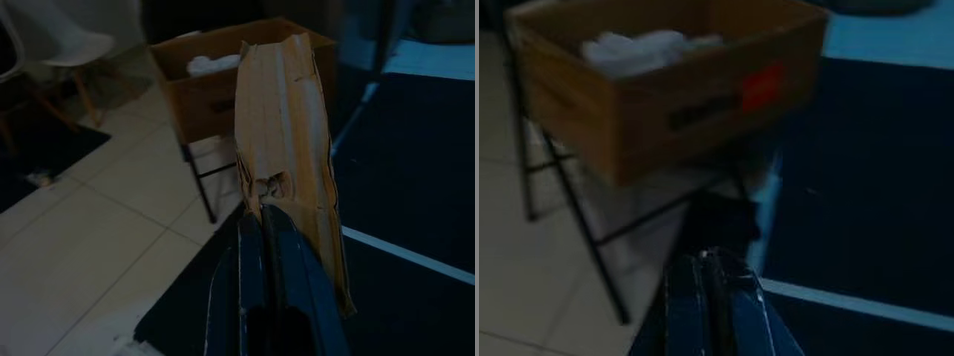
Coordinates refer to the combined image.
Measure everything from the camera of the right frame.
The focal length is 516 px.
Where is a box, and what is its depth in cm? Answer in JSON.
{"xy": [669, 70], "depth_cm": 67.7}
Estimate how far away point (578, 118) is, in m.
0.74
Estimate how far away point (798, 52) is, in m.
0.83
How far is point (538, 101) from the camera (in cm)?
83.4
